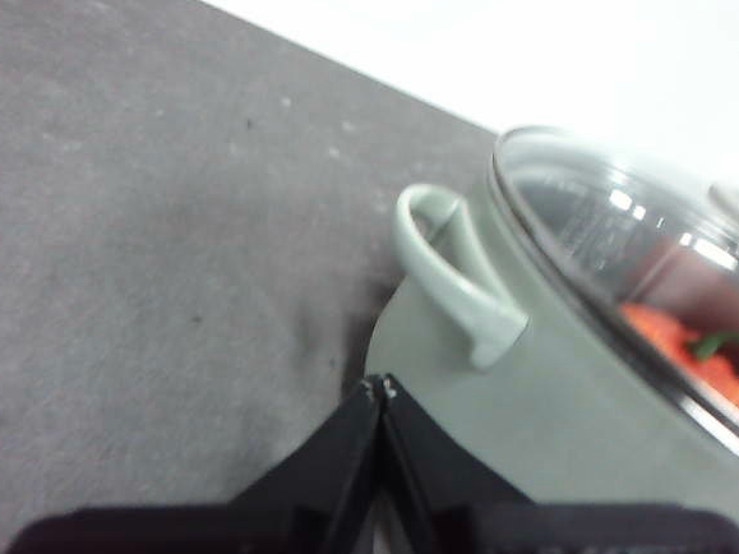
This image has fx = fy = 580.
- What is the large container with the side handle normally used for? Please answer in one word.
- Cooking
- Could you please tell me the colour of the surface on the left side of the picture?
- Dark grey
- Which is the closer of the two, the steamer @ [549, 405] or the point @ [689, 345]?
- The steamer.
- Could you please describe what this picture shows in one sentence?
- A pale green pot with a clear lid and something orange-red inside stands on a grey surface, with a dark gripper at the bottom edge of the view.
